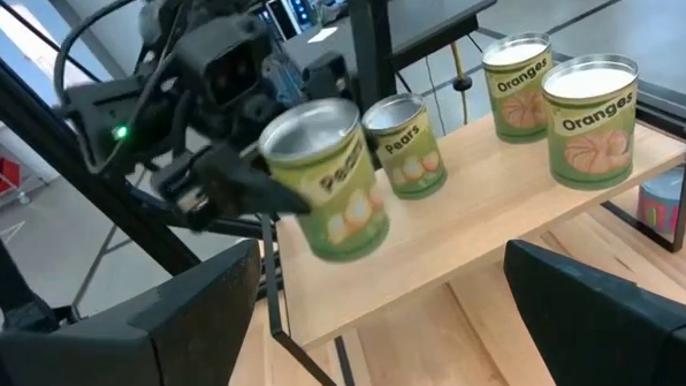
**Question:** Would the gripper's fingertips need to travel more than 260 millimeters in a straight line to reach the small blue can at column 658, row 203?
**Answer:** Yes

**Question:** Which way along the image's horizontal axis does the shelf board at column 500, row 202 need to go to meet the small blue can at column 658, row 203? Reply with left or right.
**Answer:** right

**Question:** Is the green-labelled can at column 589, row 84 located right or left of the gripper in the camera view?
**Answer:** right

